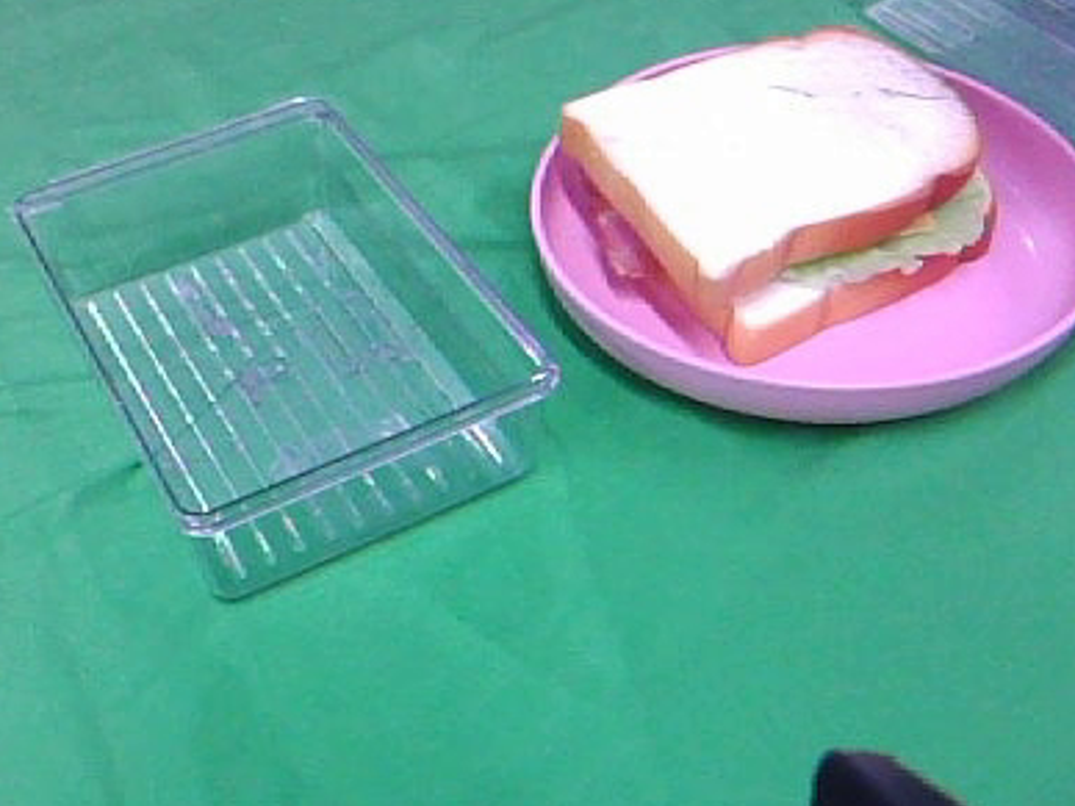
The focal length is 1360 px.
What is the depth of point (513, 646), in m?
0.429
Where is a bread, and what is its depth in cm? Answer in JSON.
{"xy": [763, 156], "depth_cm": 50.3}
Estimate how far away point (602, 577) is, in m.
0.445
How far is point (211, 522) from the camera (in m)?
0.410
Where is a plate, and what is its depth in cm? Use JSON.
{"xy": [979, 328], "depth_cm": 50.1}
